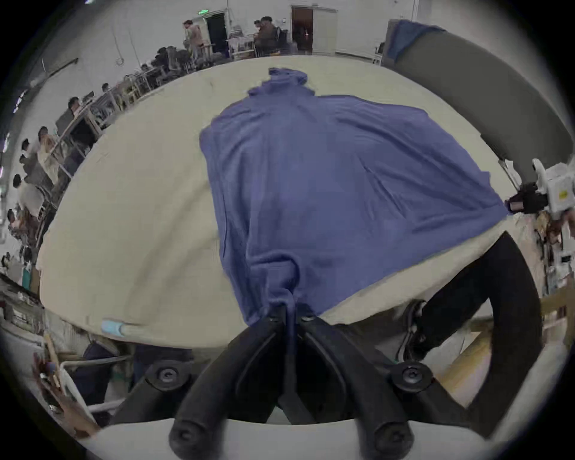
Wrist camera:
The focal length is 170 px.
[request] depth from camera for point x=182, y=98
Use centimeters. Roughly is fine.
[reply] 38 centimeters.
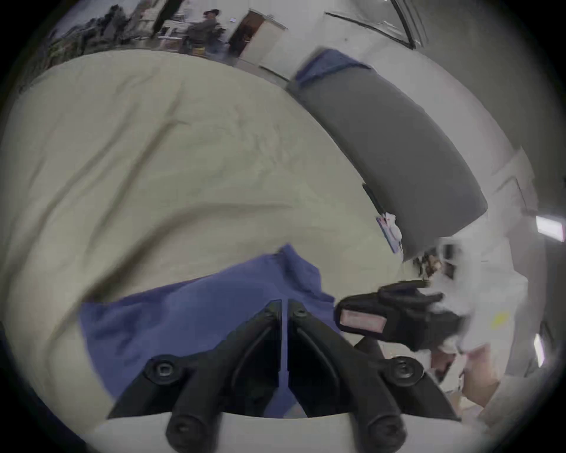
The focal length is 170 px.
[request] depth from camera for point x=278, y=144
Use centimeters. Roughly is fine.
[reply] 44 centimeters.
